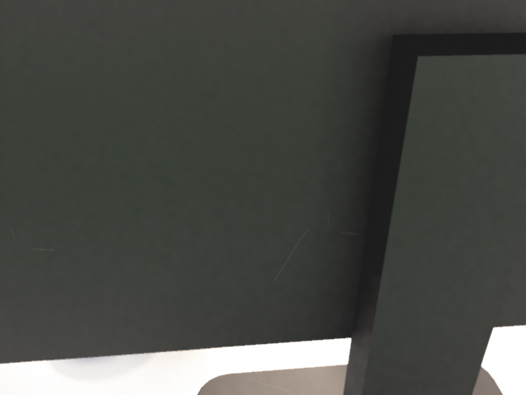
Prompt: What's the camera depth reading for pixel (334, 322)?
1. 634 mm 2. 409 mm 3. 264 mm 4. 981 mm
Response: 3. 264 mm

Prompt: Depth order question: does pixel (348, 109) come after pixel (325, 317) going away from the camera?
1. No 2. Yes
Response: 1. No

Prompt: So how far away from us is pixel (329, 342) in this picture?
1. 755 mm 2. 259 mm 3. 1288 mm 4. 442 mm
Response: 4. 442 mm

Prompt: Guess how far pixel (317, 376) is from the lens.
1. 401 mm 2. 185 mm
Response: 1. 401 mm

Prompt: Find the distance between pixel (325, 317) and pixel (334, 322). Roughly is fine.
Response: 6 mm

